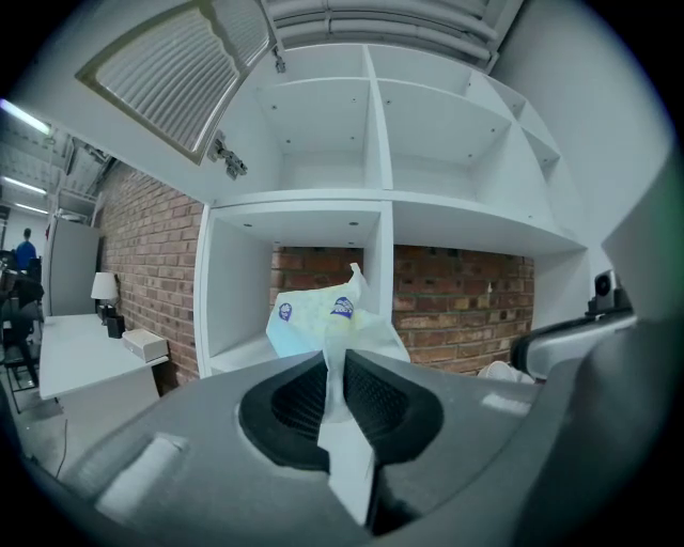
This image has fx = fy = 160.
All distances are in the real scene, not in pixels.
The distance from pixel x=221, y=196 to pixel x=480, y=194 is 711mm.
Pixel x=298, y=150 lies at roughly 453mm from the camera.
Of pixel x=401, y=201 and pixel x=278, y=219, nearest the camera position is pixel x=401, y=201.
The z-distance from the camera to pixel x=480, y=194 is 410mm.
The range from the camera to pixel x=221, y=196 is 230mm.
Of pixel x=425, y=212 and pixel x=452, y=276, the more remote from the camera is pixel x=452, y=276.
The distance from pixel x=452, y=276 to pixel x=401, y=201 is 428mm.
